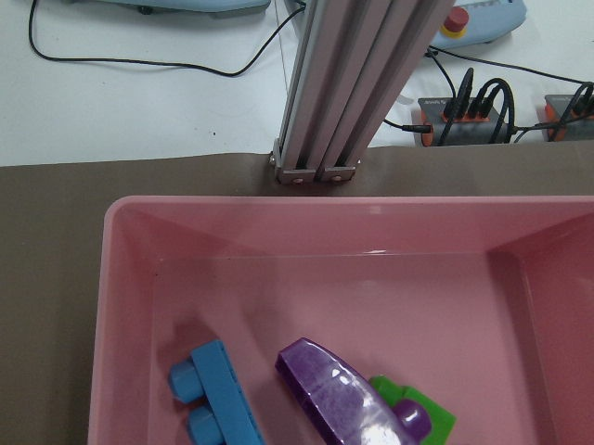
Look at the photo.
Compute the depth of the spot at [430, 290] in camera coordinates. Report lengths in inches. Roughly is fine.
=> Approximately 14 inches.
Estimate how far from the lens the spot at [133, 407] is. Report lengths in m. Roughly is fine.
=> Approximately 0.26 metres.
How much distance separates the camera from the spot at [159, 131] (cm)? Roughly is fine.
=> Approximately 48 centimetres.
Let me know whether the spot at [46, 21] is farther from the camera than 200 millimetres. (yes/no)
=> Yes.
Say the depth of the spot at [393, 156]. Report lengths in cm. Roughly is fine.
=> Approximately 38 centimetres.
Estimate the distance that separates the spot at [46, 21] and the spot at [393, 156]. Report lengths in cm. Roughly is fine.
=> Approximately 44 centimetres.
